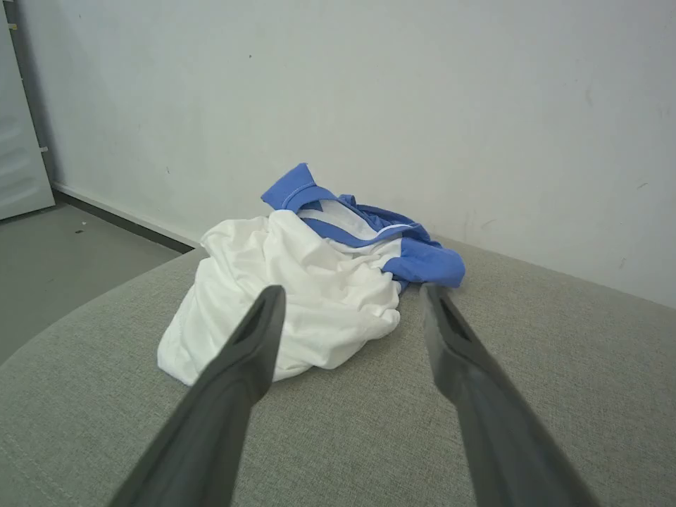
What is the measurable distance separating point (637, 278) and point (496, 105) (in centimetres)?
37.4

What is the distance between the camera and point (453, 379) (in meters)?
0.07

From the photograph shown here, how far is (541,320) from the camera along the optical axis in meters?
0.33

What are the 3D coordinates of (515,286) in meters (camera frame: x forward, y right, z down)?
(0.387, 0.204, 0.038)

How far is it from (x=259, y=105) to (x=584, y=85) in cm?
63.1

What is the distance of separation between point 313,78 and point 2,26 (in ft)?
3.82

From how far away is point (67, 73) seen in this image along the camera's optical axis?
3.653 feet

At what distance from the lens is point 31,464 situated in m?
0.23

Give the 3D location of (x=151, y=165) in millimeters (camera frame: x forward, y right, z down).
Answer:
(1082, -564, -266)

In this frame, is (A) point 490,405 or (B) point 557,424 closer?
(A) point 490,405

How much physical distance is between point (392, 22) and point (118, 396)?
643mm

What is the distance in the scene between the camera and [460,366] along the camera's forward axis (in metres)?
0.07

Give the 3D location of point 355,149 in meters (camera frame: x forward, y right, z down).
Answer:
(0.709, 0.036, -0.213)

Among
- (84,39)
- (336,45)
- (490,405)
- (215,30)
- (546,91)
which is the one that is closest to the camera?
(490,405)

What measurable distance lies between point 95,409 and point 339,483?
180 mm

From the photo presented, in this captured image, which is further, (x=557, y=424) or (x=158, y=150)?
(x=158, y=150)

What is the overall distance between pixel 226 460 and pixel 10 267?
4.616 ft

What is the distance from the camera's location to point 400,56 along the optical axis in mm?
591

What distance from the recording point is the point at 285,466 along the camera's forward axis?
0.701ft

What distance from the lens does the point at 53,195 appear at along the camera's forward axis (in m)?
1.48

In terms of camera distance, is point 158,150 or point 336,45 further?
point 158,150

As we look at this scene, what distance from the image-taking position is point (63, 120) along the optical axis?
4.040 feet

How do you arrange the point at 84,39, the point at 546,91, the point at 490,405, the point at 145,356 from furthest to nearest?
the point at 84,39
the point at 546,91
the point at 145,356
the point at 490,405
